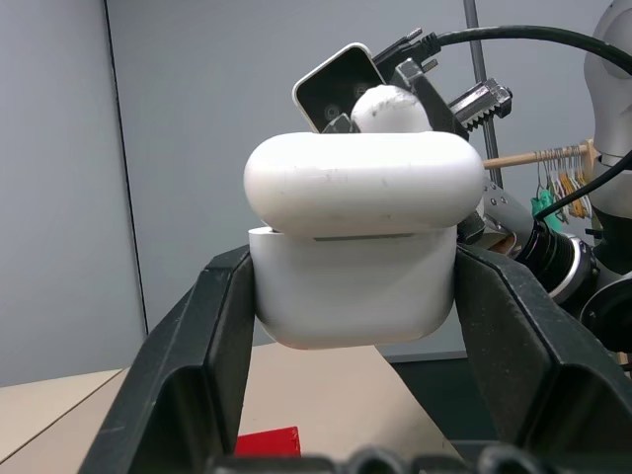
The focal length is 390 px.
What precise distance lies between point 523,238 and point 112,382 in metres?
0.565

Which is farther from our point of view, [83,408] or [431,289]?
[83,408]

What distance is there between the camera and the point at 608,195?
26.0cm

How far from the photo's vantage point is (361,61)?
0.640 feet

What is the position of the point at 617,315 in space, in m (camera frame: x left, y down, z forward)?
(-0.210, 0.055, 0.264)

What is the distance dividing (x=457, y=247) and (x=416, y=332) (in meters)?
0.024

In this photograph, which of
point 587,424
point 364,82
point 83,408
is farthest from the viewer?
point 83,408

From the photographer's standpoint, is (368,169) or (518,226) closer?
(368,169)

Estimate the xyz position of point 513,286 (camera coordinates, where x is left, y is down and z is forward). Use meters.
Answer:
(-0.037, 0.009, 0.071)

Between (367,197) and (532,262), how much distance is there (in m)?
0.256

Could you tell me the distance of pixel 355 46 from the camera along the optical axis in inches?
7.58

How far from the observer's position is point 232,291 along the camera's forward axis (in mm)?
77

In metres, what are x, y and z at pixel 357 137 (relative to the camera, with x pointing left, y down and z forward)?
(-0.008, -0.020, 0.079)

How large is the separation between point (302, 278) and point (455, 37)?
0.163m

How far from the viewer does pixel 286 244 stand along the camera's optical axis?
0.285 ft

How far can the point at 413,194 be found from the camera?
0.076 metres

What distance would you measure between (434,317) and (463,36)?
158 millimetres

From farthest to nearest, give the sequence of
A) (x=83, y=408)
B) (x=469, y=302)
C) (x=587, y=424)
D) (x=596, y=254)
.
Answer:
1. (x=83, y=408)
2. (x=596, y=254)
3. (x=469, y=302)
4. (x=587, y=424)

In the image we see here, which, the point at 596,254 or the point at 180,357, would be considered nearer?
the point at 180,357

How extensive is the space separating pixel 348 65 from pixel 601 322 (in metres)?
0.248

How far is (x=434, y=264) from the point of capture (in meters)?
0.090

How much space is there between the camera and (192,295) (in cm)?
7.4

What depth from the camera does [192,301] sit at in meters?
0.072
